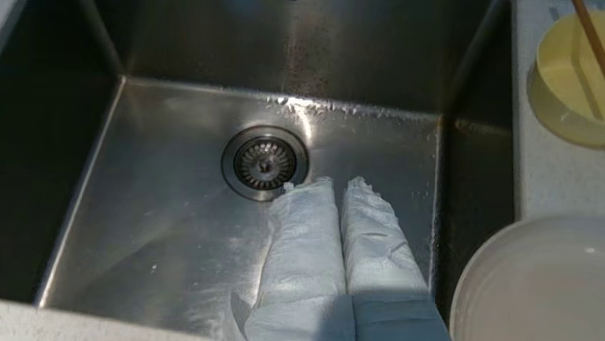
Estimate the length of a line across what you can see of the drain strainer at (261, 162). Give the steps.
True span ≈ 11.3 cm
Opposite edges: (227, 182), (299, 140)
Span in pixels = √((299 − 227)² + (182 − 140)²) = 83 px
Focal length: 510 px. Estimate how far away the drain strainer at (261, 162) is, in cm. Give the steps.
Distance = focal length × true span ÷ span in pixels = 510 × 11.3 ÷ 83 = 69.4 cm
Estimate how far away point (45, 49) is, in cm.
57.1
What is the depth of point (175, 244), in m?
0.639
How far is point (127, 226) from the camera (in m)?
0.652
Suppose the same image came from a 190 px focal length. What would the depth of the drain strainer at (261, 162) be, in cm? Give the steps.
Distance = focal length × true span ÷ span in pixels = 190 × 11.3 ÷ 83 = 25.9 cm
